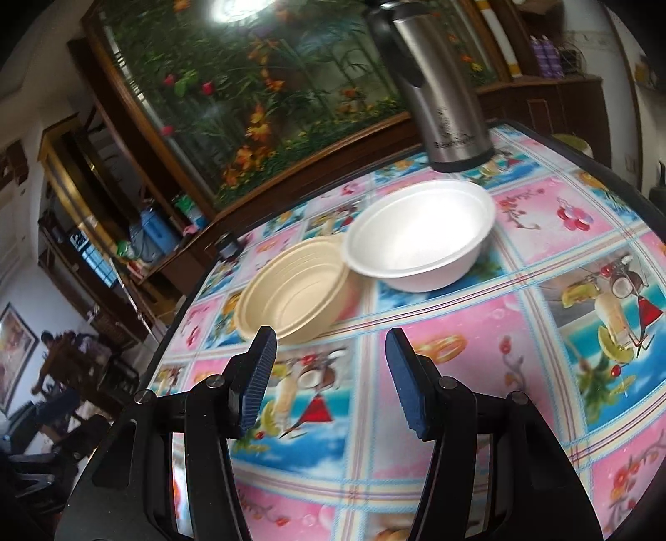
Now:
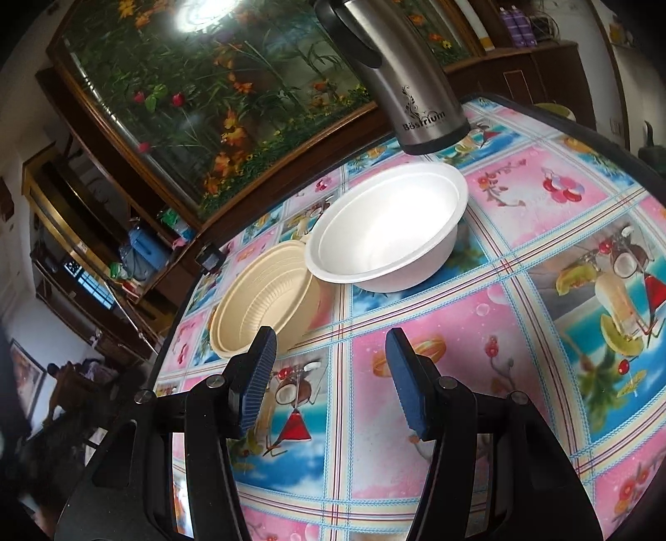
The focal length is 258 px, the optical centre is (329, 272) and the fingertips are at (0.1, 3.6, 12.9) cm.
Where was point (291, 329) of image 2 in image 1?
[320, 319]
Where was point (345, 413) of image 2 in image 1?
[369, 398]
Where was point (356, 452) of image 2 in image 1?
[379, 434]
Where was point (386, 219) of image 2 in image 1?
[414, 227]
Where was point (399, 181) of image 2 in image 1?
[431, 194]
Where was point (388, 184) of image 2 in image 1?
[419, 196]
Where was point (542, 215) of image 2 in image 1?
[555, 239]
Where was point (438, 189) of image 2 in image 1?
[466, 206]
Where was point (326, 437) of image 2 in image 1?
[349, 420]
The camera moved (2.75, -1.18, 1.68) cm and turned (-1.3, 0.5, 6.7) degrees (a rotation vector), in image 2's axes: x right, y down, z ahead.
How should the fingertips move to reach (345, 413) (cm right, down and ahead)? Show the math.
Match in image 1: (369, 398)
Lens distortion: too large to triangulate
Estimated depth ≈ 15.9 cm
Right of the camera ≈ 1.1 cm
Down from the camera ≈ 9.8 cm
From the fingertips = (right, down, depth) − fingertips = (1.1, 9.8, 15.9) − (0.1, 3.6, 12.9) = (1.0, 6.2, 3.0) cm
Between the fingers? no
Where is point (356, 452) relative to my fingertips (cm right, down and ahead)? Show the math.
Match in image 1: (379, 434)
Lens distortion: too large to triangulate
Estimated depth ≈ 13.4 cm
Right of the camera ≈ 1.7 cm
Down from the camera ≈ 11.4 cm
From the fingertips = (right, down, depth) − fingertips = (1.7, 11.4, 13.4) − (0.1, 3.6, 12.9) = (1.6, 7.8, 0.5) cm
Between the fingers? no
